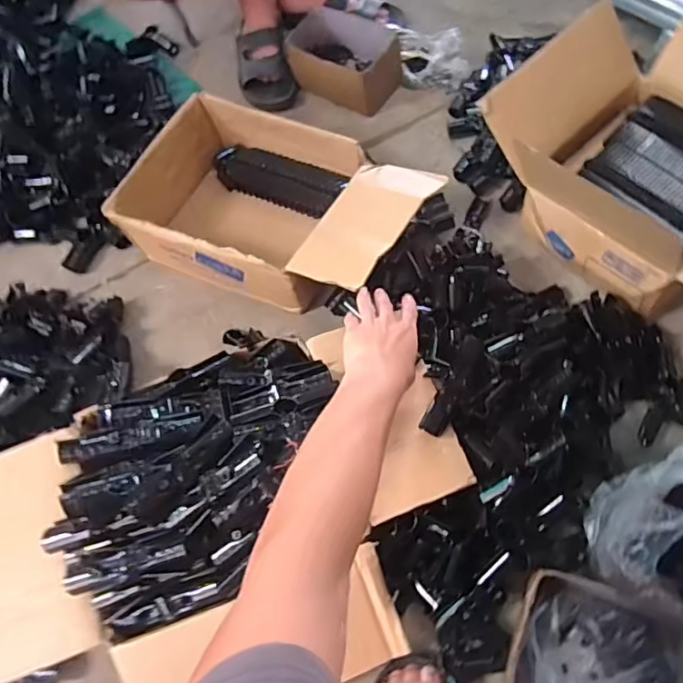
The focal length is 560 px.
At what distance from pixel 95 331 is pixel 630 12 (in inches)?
43.24

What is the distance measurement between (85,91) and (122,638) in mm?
960

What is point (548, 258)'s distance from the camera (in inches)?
35.99

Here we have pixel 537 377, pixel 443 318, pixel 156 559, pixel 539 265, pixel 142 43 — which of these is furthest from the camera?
pixel 142 43

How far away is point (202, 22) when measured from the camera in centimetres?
122.6

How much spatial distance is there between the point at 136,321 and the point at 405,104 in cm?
65.4

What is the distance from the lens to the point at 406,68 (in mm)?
1114

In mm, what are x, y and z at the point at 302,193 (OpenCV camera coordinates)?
(-58, -264, 1031)

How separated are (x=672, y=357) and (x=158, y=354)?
0.822 meters

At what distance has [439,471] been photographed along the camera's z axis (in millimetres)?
665

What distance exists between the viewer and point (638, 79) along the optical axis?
0.877 meters

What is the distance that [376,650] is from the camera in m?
0.636

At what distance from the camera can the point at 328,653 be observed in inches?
12.77

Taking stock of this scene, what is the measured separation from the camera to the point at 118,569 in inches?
24.81

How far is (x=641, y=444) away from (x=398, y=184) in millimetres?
527

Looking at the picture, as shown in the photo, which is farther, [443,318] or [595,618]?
[443,318]

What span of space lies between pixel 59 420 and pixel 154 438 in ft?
0.766

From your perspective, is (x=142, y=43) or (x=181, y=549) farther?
(x=142, y=43)

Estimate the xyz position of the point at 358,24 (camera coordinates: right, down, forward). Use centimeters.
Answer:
(4.7, -64.5, 115.4)

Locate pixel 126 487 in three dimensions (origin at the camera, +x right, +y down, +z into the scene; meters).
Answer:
(-0.221, 0.158, 0.641)

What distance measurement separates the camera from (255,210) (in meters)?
1.139

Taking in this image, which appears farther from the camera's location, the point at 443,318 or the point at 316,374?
the point at 443,318

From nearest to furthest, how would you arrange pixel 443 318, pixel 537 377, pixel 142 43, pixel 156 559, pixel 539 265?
pixel 156 559
pixel 537 377
pixel 443 318
pixel 539 265
pixel 142 43
